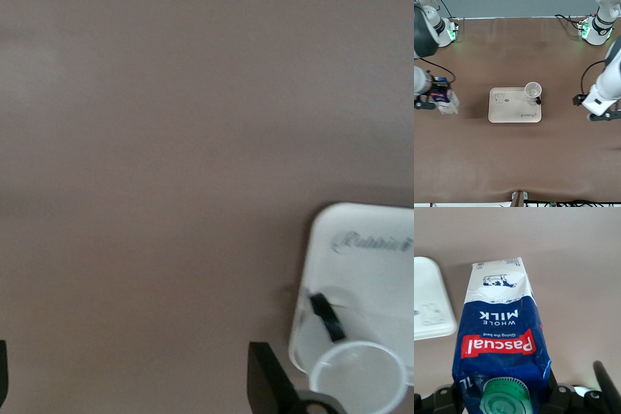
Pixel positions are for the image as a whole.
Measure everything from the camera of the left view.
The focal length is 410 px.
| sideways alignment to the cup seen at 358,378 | 24.6cm right. |
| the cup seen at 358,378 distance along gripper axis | 29.1cm. |
